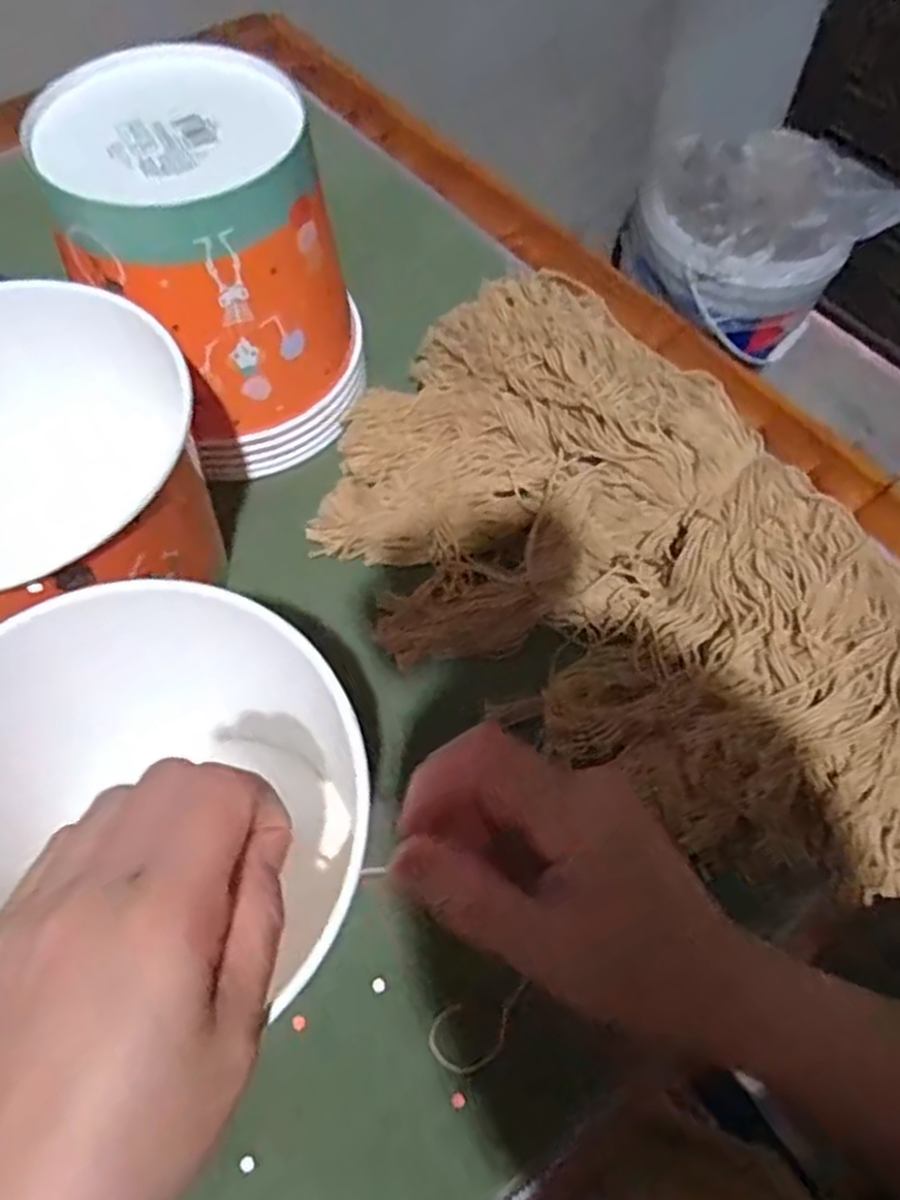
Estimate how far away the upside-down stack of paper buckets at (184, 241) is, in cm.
43.7
